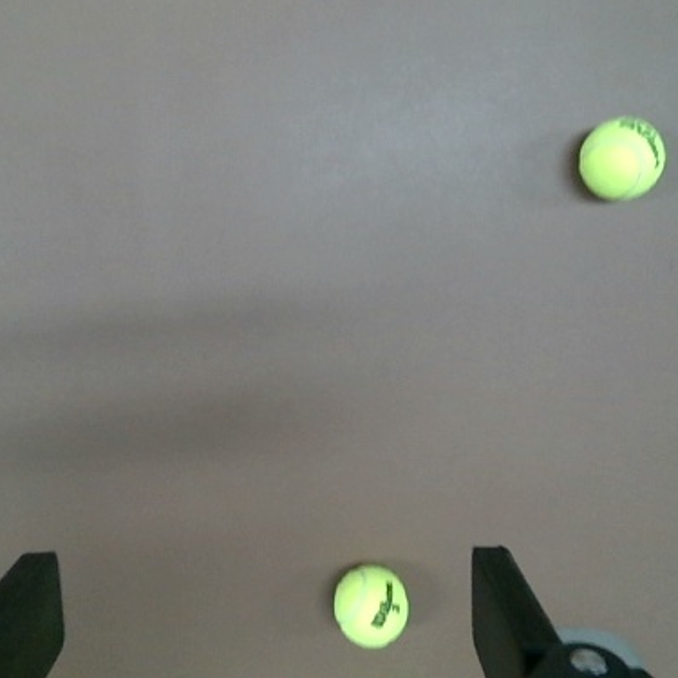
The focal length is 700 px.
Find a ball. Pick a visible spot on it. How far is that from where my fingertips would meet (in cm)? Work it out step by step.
Where the fingertips would meet: pixel (267, 559), depth ~ 16.4 cm
Ball: pixel (371, 604), depth ~ 62.1 cm
Ahead = object depth - fingertip depth = 62.1 - 16.4 = 45.7 cm
Right of the fingertips ~ 6.2 cm
Down from the fingertips ~ 20.8 cm
Distance = sqrt(ahead**2 + right**2 + down**2) = sqrt(45.7**2 + 6.2**2 + 20.8**2) = 50.6 cm
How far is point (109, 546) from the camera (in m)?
0.67
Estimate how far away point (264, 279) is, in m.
0.63
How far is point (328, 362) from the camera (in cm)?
64.5
